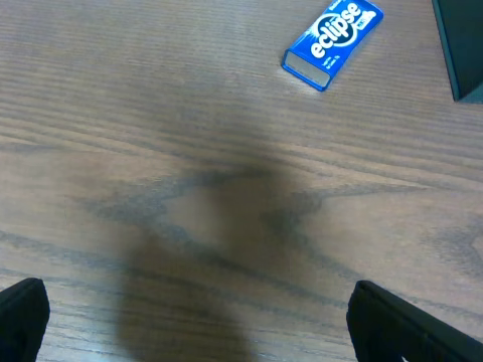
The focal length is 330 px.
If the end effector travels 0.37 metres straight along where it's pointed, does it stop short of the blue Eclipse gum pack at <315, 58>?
No

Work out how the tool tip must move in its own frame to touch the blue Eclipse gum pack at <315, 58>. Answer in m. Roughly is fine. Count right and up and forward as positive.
(+0.08, +0.05, +0.17)

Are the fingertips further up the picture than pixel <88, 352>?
Yes

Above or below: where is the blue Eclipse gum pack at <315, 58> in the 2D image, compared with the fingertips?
Above

